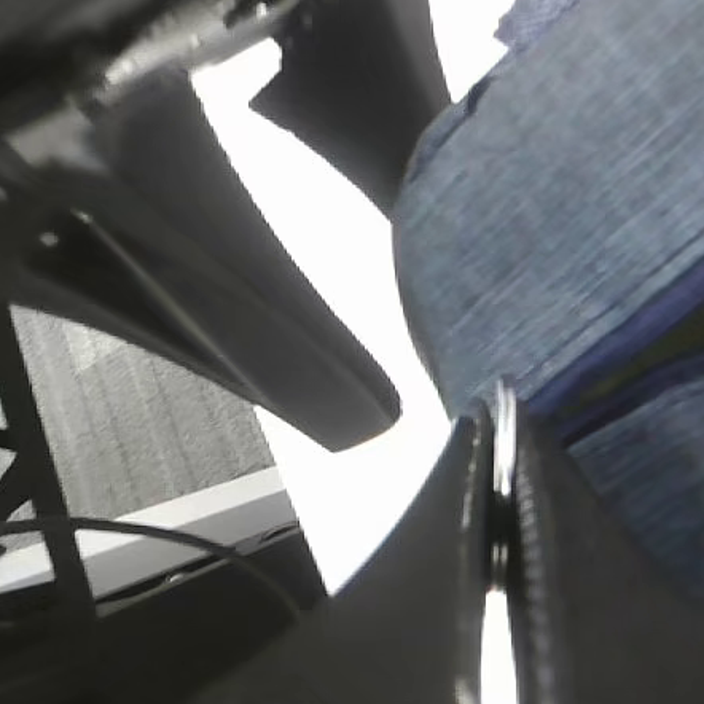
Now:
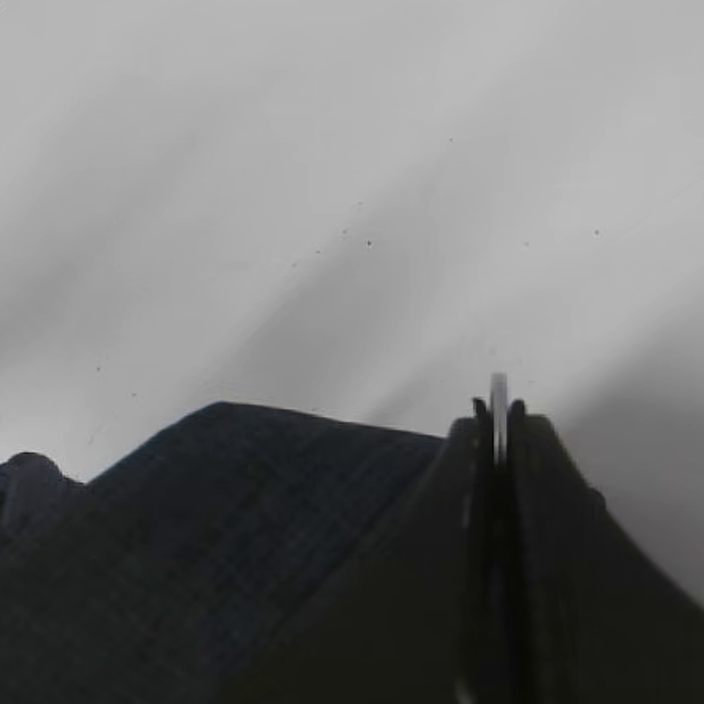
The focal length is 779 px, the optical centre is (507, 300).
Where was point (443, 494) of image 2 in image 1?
on the gripper
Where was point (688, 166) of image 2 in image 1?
out of view
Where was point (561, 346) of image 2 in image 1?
out of view
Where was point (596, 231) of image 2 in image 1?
out of view
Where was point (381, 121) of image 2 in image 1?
out of view
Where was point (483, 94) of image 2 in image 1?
out of view
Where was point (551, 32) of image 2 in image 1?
out of view
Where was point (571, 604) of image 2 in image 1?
on the gripper
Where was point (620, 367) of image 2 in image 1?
out of view
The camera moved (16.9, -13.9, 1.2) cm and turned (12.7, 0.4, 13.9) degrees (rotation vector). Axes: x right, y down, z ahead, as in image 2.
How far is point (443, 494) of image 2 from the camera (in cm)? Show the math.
Same point in image 1: it moves with the camera, so can't triangulate
Estimated depth ~ 9.2 cm
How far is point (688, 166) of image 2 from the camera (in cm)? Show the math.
Same point in image 1: out of view, so can't triangulate
Estimated depth ~ 32.7 cm
